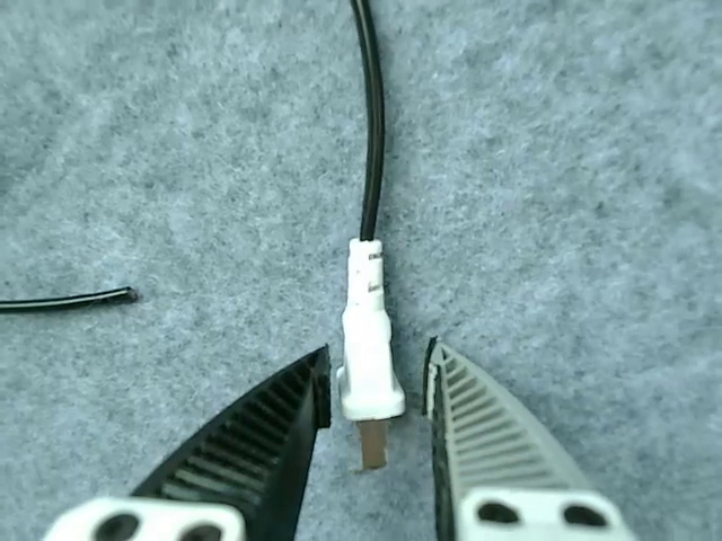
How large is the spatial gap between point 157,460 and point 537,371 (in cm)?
11.5

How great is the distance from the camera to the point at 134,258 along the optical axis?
134 mm

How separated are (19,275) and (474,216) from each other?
0.404ft

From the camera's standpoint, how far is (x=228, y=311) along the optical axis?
13.5 centimetres

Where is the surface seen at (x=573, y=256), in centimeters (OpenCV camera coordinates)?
(4.9, -0.3, 11.7)

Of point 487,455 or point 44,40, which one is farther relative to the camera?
point 44,40

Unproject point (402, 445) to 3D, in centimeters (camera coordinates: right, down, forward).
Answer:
(1.1, 4.9, 14.1)

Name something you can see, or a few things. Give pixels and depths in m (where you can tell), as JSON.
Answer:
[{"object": "white two-prong plug", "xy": [367, 351], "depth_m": 0.118}, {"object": "black cord", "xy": [371, 123]}]

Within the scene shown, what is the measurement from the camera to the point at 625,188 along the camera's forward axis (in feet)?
0.364

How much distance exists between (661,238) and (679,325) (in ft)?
0.072

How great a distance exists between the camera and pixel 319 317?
0.131 meters

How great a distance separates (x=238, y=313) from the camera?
134mm

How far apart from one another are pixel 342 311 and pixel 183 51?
71 mm

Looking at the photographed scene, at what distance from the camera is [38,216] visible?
134 mm

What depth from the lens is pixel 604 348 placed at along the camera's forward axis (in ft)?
0.405

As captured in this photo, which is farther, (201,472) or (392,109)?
(392,109)

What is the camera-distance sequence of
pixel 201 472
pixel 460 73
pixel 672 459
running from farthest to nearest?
pixel 672 459 > pixel 460 73 > pixel 201 472

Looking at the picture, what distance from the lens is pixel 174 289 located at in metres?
0.135
